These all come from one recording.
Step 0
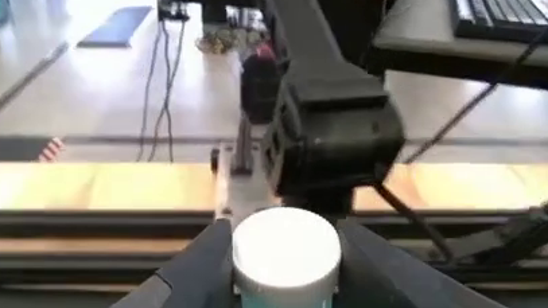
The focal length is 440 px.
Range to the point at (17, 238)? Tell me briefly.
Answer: The point at (17, 238) is at a depth of 0.36m.
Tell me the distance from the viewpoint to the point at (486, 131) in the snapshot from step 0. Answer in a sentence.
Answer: Measured from the camera, the point at (486, 131) in the snapshot from step 0 is 2.37m away.
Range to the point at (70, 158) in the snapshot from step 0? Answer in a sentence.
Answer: The estimated depth of the point at (70, 158) in the snapshot from step 0 from the camera is 2.00m.
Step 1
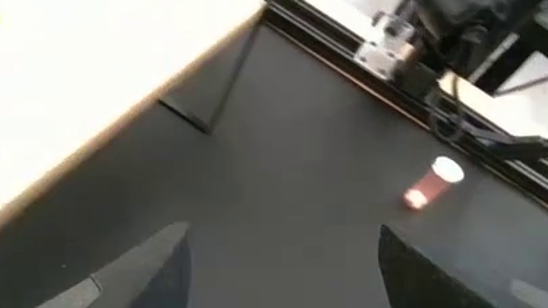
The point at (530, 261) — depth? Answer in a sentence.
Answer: The z-distance from the camera to the point at (530, 261) is 0.50m.
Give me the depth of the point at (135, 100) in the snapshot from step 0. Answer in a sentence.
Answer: The distance between the lens and the point at (135, 100) in the snapshot from step 0 is 2.58m.
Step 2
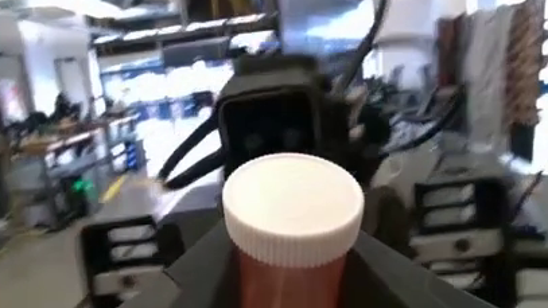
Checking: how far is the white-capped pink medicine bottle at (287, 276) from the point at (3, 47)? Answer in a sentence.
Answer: The estimated distance from the point at (3, 47) to the white-capped pink medicine bottle at (287, 276) is 5.56m.
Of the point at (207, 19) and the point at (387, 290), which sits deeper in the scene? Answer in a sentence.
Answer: Comparing the point at (387, 290) and the point at (207, 19), the more distant object is the point at (207, 19).
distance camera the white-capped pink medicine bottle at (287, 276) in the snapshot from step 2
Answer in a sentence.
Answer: Seen from the camera, the white-capped pink medicine bottle at (287, 276) in the snapshot from step 2 lies at a depth of 0.08m.
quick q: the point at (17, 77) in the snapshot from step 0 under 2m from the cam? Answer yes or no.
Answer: no
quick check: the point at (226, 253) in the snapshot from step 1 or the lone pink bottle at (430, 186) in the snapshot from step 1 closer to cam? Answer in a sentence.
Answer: Between the point at (226, 253) in the snapshot from step 1 and the lone pink bottle at (430, 186) in the snapshot from step 1, the one closer to the camera is the point at (226, 253) in the snapshot from step 1.
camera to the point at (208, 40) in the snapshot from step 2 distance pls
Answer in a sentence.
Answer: The depth of the point at (208, 40) in the snapshot from step 2 is 5.04m.
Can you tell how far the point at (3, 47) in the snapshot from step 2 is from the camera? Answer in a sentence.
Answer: The point at (3, 47) in the snapshot from step 2 appears at a camera distance of 4.62m.
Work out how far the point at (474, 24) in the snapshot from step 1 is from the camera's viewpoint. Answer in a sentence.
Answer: Seen from the camera, the point at (474, 24) in the snapshot from step 1 lies at a depth of 0.52m.
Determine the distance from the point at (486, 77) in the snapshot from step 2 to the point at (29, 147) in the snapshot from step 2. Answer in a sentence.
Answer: Going straight from the point at (486, 77) in the snapshot from step 2 to the point at (29, 147) in the snapshot from step 2 covers 4.37m.
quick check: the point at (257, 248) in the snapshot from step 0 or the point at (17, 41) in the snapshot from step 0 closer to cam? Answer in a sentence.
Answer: Between the point at (17, 41) in the snapshot from step 0 and the point at (257, 248) in the snapshot from step 0, the nearer to the camera turns out to be the point at (257, 248) in the snapshot from step 0.
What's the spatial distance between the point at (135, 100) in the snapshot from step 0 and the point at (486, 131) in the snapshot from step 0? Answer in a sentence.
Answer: The estimated distance from the point at (486, 131) in the snapshot from step 0 to the point at (135, 100) in the snapshot from step 0 is 1.97m.
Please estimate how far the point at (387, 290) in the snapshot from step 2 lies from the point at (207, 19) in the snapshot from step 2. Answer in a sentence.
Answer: The vector from the point at (387, 290) in the snapshot from step 2 to the point at (207, 19) in the snapshot from step 2 has a length of 5.32m.
